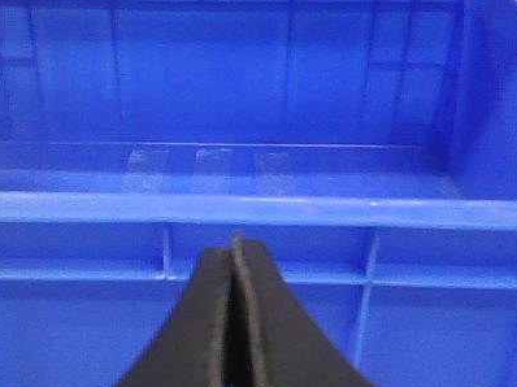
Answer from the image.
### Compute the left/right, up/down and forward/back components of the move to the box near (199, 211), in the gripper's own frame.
Left 0.4 in, then down 1.0 in, then forward 3.1 in.

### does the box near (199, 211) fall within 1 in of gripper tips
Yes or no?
No.

